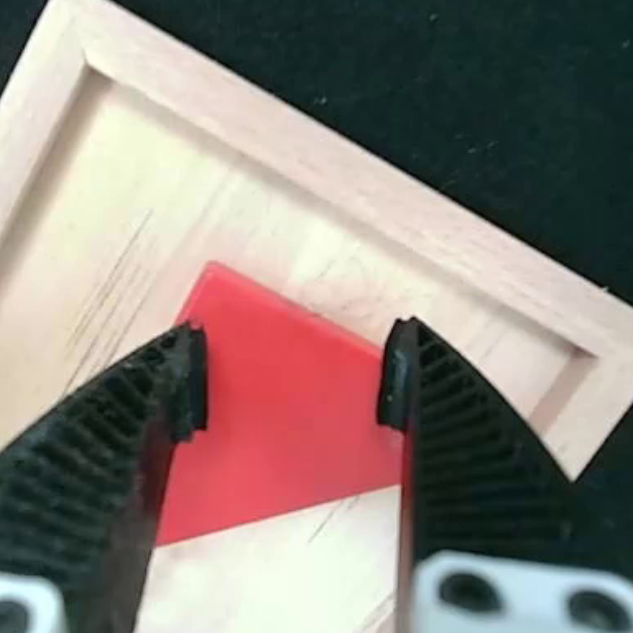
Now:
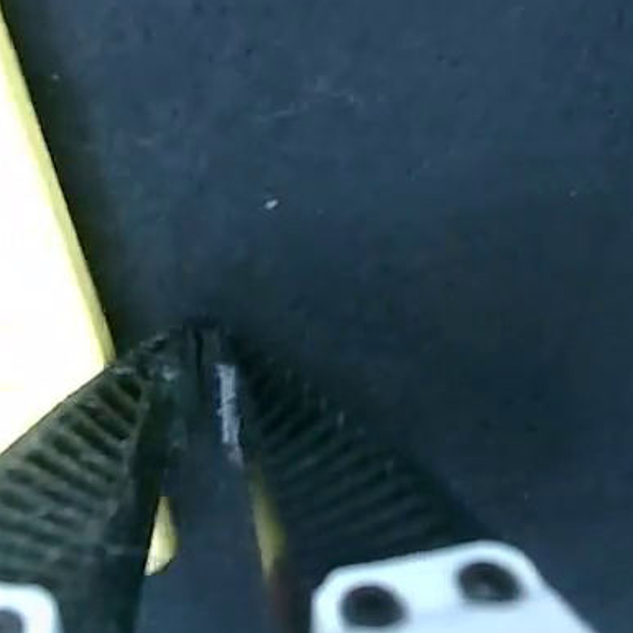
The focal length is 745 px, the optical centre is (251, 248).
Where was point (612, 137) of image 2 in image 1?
out of view
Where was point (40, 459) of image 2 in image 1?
on the gripper
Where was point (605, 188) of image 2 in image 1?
out of view
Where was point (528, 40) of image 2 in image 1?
out of view
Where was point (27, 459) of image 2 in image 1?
on the gripper
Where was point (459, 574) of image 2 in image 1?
on the gripper
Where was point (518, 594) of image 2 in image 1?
on the gripper
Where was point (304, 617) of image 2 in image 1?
on the gripper
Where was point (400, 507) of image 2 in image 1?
on the gripper
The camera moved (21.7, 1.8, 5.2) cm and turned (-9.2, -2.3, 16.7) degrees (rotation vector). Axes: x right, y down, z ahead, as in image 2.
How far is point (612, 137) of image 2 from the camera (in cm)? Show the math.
In image 1: out of view, so can't triangulate
Estimated depth: about 11.2 cm
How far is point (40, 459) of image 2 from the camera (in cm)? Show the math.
In image 1: it moves with the camera, so can't triangulate
Estimated depth: about 9.6 cm
